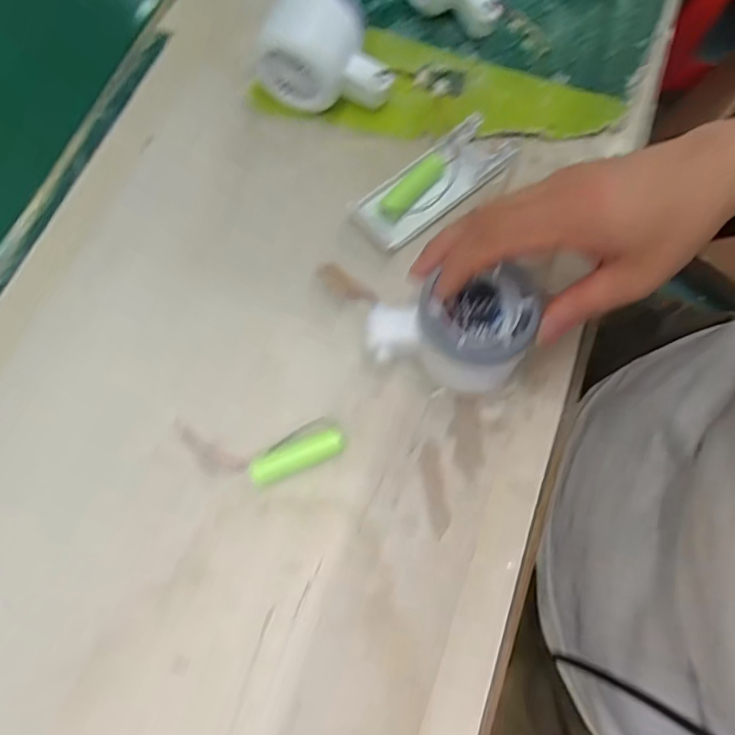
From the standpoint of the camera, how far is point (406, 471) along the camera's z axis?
288 millimetres

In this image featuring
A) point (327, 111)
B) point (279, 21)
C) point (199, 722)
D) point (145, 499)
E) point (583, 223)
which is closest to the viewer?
point (583, 223)

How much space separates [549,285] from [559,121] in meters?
0.164

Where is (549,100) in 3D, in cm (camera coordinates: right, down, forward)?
(12.0, -17.6, 35.9)

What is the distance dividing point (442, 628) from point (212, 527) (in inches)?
4.86

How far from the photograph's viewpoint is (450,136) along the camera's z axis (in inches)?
13.19

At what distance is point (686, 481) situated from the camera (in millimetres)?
277

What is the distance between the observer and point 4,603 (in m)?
0.275

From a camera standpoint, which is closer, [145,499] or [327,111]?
[145,499]

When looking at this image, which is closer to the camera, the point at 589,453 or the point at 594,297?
the point at 594,297

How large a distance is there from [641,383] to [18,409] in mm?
370

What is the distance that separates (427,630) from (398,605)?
18 millimetres

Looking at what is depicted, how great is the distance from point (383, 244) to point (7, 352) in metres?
0.213

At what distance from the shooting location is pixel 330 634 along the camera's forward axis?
26.6 cm

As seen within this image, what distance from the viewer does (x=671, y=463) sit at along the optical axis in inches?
11.79

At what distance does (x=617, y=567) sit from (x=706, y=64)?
1.153m

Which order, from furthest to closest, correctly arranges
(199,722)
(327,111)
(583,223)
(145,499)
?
(327,111) → (145,499) → (199,722) → (583,223)

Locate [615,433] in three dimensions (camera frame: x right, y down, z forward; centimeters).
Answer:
(15.9, 4.2, 34.6)

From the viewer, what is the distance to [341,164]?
13.87 inches

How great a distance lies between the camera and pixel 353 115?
356 mm

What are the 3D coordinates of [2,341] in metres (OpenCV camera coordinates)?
(-0.194, -0.014, 0.305)

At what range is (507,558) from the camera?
0.904 ft

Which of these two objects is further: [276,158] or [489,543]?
[276,158]
